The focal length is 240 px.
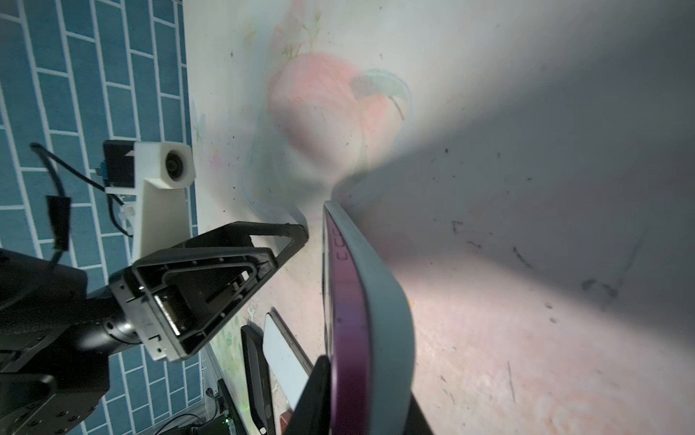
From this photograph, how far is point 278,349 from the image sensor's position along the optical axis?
291 mm

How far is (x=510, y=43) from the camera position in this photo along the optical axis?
0.333 feet

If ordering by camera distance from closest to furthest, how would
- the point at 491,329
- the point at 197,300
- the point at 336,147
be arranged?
the point at 491,329
the point at 197,300
the point at 336,147

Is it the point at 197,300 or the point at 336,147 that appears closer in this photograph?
the point at 197,300

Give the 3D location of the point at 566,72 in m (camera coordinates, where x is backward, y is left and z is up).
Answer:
(-0.090, -0.078, 0.054)

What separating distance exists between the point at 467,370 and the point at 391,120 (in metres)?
0.138

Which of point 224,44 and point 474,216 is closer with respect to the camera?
point 474,216

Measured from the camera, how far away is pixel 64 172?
45.7 centimetres

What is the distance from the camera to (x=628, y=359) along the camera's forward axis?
0.086m

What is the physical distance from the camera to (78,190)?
0.475m

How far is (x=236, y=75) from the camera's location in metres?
0.312

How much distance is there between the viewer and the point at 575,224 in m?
0.093

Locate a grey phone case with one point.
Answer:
[379, 301]

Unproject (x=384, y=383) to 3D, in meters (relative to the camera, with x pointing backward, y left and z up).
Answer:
(-0.063, -0.008, -0.038)

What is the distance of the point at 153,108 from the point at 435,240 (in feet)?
2.136

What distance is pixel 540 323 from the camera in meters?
0.104

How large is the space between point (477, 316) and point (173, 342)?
0.171 meters

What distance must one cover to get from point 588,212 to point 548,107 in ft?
0.132
